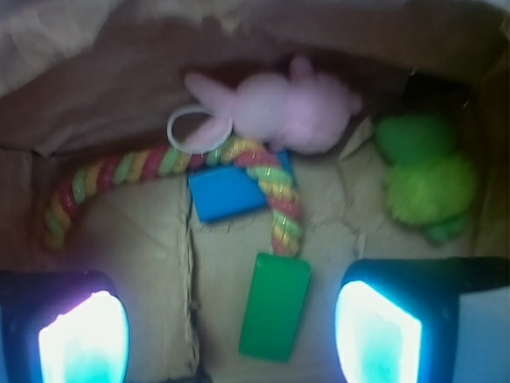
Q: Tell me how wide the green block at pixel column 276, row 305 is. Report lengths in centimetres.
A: The green block at pixel column 276, row 305: about 3.1 cm.
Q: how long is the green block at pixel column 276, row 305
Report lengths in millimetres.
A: Best guess, 61 mm.
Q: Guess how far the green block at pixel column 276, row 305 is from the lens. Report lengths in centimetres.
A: Looks like 16.3 cm.
